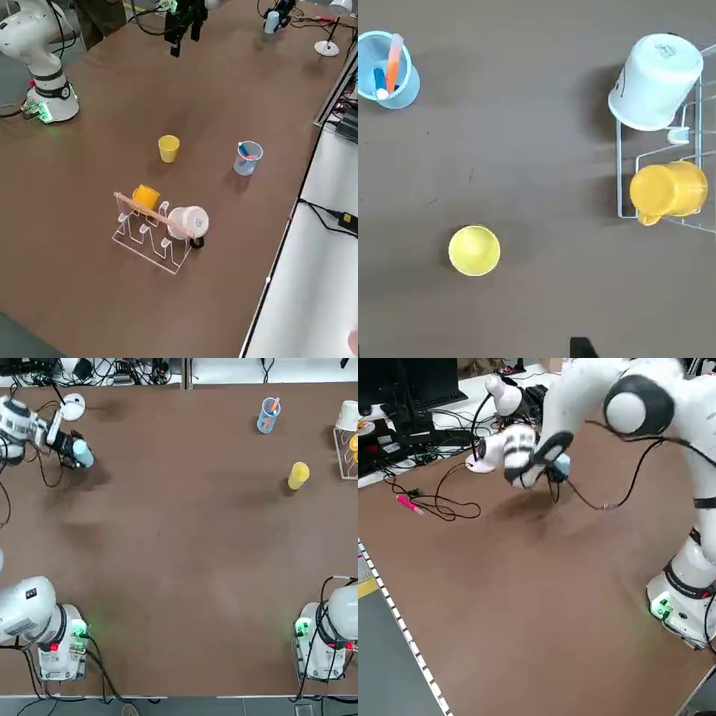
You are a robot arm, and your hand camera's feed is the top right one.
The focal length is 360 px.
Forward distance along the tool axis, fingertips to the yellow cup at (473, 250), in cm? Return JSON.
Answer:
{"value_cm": 43.4}
